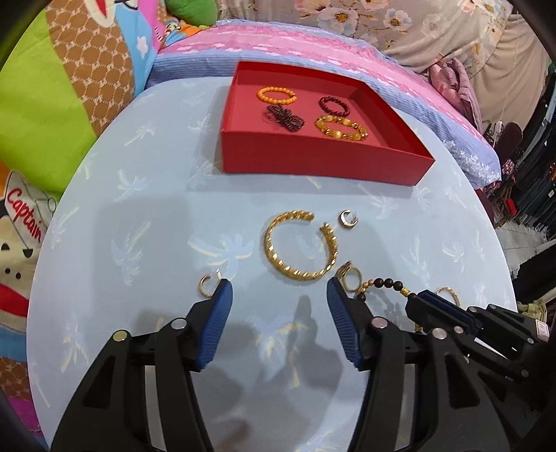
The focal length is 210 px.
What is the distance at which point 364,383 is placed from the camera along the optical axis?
11.9 centimetres

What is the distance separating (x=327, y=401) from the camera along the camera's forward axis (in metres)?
0.11

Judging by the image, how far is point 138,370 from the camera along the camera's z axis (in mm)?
55

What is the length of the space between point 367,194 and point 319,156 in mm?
71

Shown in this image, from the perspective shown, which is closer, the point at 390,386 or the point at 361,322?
the point at 390,386

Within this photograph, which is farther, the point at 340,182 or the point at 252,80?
the point at 252,80

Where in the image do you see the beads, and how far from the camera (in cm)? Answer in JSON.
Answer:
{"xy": [384, 283], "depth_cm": 15.3}

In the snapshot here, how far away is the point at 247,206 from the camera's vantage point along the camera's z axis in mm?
185

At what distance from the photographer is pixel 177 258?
150mm

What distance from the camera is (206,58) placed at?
0.34 metres

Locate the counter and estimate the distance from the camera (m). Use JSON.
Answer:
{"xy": [139, 226], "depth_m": 0.157}

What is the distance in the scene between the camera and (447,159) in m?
0.33

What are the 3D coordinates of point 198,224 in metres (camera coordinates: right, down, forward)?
(-0.066, -0.001, 0.168)

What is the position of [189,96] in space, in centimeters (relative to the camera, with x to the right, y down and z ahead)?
(-14.5, -21.1, 28.3)

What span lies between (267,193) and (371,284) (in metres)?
0.12

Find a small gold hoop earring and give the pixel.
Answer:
[207, 284]

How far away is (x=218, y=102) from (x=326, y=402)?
14.88 inches

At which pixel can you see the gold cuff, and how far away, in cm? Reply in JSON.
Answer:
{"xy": [300, 249], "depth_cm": 17.1}

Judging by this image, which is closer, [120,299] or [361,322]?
[361,322]

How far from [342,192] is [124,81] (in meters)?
0.39

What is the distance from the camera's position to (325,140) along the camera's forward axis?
6.86 inches
